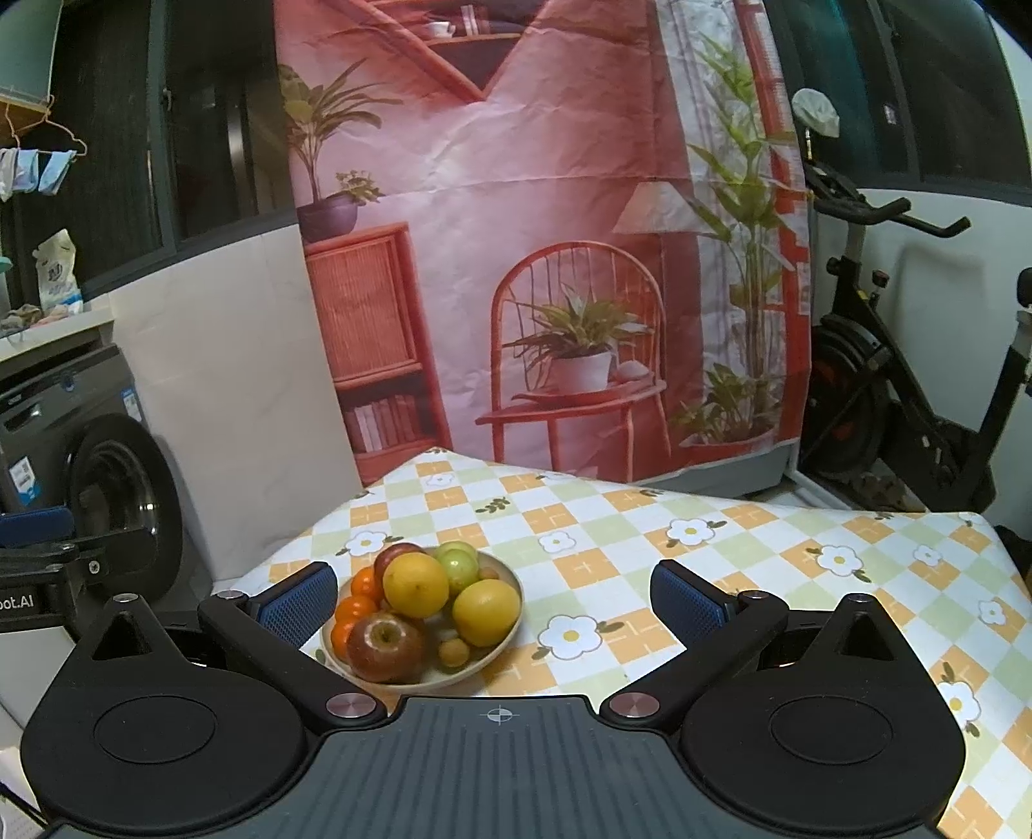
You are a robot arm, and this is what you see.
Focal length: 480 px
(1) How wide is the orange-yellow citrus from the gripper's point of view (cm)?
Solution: 5.5
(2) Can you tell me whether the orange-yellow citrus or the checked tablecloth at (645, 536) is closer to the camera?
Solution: orange-yellow citrus
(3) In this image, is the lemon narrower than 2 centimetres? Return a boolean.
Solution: False
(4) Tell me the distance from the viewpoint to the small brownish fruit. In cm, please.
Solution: 37.7
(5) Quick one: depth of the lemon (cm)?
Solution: 38.4
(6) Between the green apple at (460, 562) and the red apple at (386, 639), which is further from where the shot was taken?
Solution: green apple
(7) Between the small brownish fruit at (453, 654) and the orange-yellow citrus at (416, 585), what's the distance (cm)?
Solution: 7.0
